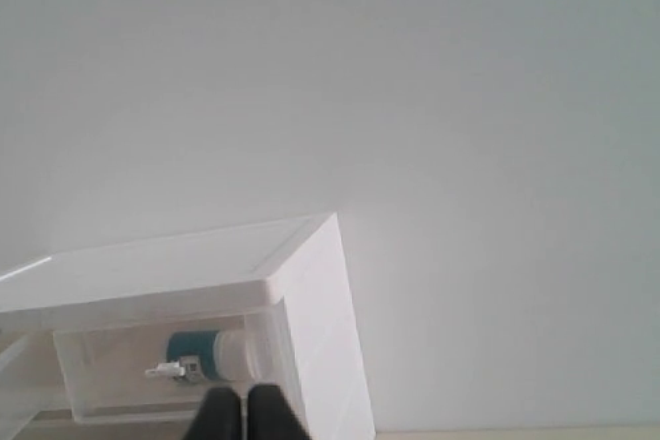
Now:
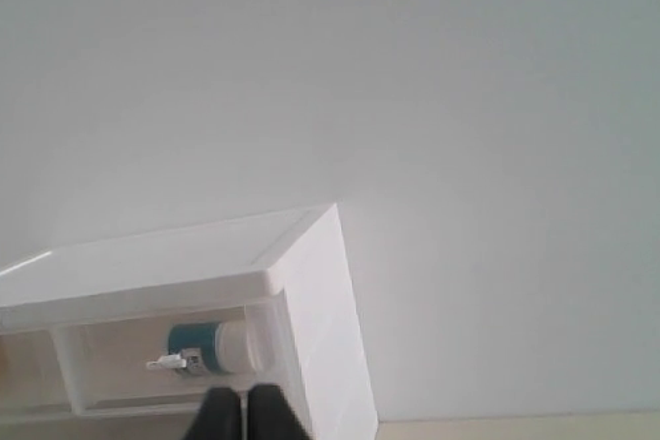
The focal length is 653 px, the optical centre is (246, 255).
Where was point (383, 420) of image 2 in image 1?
[380, 430]
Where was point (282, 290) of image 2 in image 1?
[281, 299]
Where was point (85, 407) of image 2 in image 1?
[84, 414]
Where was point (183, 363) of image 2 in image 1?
[182, 371]
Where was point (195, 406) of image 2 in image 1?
[193, 410]
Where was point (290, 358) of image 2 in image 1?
[288, 367]
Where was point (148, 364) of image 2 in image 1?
[146, 372]
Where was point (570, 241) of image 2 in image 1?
[568, 253]
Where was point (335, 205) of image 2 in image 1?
[334, 214]
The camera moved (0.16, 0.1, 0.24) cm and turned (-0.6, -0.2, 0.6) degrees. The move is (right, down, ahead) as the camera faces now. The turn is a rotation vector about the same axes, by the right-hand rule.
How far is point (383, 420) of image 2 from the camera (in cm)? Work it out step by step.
In image 1: (380, 430)
Lens distortion: small
Corrected for the turn = (380, 430) rotated by (0.6, 0.2, -0.6) degrees = (384, 421)
Parallax in x = 384 - 383 = 1 px, too small to triangulate
Depth: about 69.7 cm
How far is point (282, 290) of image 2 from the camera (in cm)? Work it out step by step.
In image 1: (281, 299)
Lens distortion: small
Corrected for the turn = (281, 299) rotated by (0.6, 0.2, -0.6) degrees = (284, 292)
Parallax in x = 284 - 282 = 2 px, too small to triangulate
Depth: about 44.1 cm
